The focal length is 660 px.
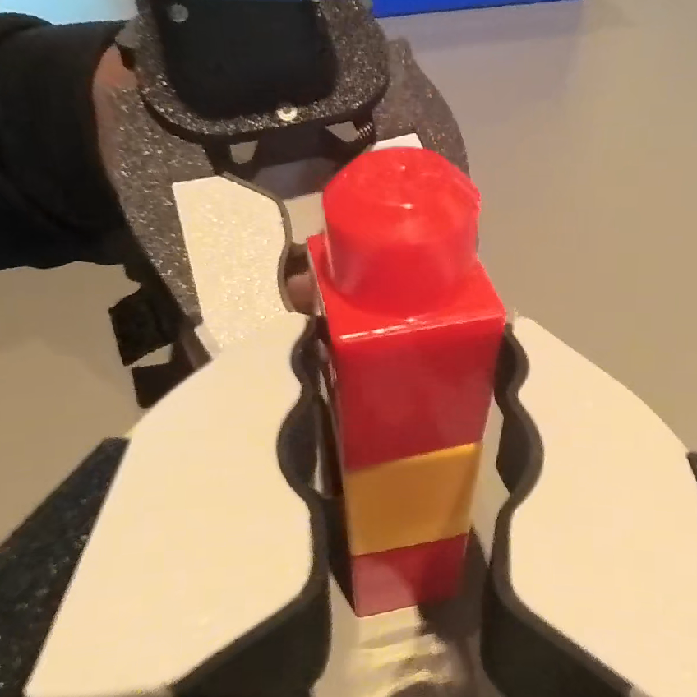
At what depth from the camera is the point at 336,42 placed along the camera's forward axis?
0.200 meters

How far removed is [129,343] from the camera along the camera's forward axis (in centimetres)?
28.0

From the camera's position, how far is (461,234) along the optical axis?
4.28 inches

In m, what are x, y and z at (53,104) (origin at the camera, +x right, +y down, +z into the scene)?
(-0.111, -0.094, 0.270)

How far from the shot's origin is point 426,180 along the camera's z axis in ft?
0.358

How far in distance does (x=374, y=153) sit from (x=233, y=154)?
0.289 feet

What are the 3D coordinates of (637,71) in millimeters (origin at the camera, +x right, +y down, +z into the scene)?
(201, -190, 443)

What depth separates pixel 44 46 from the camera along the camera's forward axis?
269 mm

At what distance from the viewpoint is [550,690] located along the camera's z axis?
0.067 m

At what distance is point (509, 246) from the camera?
1.033 feet

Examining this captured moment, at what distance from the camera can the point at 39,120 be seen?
275 mm

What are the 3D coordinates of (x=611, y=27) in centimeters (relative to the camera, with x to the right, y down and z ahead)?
(20.5, -24.8, 50.0)

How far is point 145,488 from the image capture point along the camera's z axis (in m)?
0.085
